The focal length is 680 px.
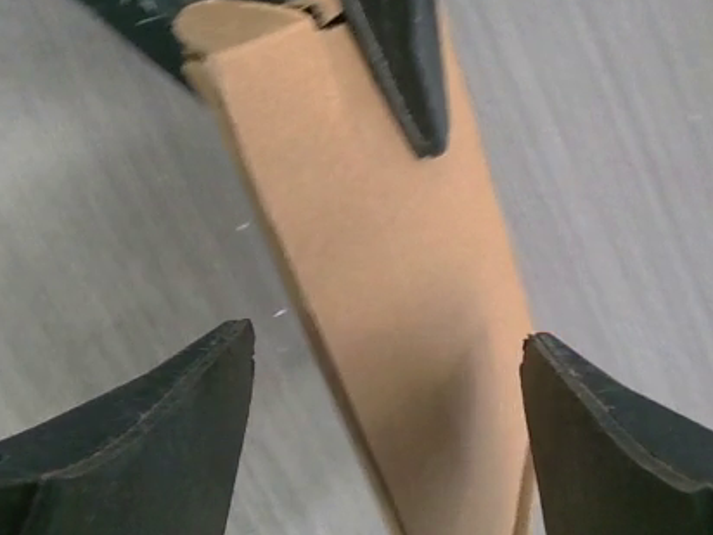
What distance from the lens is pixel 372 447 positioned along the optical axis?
0.416ft

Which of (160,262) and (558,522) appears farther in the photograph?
(160,262)

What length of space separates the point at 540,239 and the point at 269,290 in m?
0.13

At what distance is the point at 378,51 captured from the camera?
0.391ft

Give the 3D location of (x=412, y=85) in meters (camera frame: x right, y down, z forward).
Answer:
(0.010, -0.033, 0.123)

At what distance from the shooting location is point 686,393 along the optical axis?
347 millimetres

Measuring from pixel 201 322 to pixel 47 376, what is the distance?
0.05m

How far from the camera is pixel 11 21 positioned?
22.0 cm

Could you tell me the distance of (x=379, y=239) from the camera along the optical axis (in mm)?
127

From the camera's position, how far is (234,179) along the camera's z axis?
249 millimetres

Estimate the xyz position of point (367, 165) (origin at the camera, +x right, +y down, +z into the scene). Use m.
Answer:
(0.002, -0.019, 0.124)

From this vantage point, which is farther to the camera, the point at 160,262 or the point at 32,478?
the point at 160,262

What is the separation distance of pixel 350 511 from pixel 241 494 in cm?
4.4

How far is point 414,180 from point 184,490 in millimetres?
70

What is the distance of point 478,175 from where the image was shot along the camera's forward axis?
0.496 feet

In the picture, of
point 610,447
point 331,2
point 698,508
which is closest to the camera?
point 698,508

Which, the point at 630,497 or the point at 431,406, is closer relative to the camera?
the point at 630,497

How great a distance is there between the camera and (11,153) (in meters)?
0.22

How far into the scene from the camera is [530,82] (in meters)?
0.31

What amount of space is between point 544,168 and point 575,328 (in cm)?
7.7

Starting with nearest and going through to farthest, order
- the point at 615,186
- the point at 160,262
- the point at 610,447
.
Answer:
the point at 610,447
the point at 160,262
the point at 615,186

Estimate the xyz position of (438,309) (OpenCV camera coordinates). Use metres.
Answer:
(0.017, 0.009, 0.141)

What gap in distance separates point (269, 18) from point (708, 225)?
328 mm
